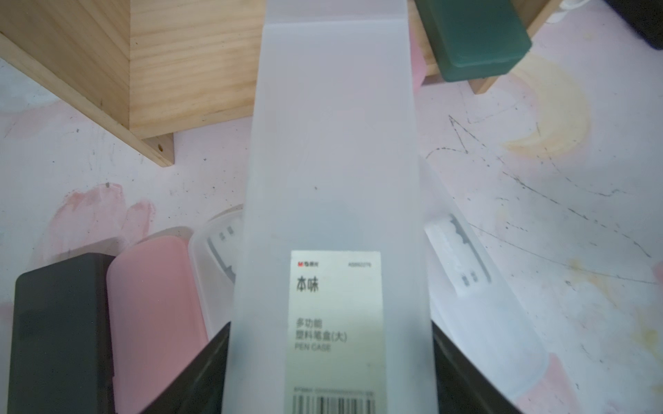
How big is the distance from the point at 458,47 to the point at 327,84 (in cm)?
16.2

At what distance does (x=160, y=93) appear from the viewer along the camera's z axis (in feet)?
0.706

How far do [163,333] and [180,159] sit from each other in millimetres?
169

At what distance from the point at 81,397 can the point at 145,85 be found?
9.78 inches

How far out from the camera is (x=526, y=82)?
0.978 ft

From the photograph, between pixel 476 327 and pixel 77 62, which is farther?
pixel 476 327

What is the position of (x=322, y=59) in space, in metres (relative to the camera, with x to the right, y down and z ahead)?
(-0.002, -0.065, 0.113)

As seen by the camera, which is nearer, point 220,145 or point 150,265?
point 150,265

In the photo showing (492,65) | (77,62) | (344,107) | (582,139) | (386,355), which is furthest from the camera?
(582,139)

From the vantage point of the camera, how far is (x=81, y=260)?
8.26 inches

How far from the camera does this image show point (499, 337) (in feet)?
0.687

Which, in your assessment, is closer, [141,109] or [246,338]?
[246,338]

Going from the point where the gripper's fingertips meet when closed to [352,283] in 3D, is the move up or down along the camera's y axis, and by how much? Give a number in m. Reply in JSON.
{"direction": "up", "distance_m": 0.024}

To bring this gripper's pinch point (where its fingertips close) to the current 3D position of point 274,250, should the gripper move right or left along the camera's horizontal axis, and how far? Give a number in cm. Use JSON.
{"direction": "left", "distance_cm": 2.0}

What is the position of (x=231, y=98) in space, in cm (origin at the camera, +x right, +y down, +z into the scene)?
(-8.8, -8.8, 21.4)

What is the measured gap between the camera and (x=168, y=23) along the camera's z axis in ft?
0.785

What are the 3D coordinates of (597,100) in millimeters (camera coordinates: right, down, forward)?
(337, -118, 289)

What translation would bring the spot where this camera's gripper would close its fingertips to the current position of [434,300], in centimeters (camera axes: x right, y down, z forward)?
(10.0, 3.6, 12.0)

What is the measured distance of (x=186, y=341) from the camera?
0.199 metres

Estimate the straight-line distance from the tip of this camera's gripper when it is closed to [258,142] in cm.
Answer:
8.2

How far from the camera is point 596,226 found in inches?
9.57

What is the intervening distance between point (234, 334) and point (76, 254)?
27.5cm

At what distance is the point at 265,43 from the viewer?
0.389 ft

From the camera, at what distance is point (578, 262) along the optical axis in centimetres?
23.3

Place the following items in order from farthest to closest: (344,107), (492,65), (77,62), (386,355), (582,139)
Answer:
(582,139) > (492,65) > (77,62) > (344,107) > (386,355)

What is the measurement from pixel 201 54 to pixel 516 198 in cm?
35.7

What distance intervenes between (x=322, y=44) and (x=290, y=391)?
136 millimetres
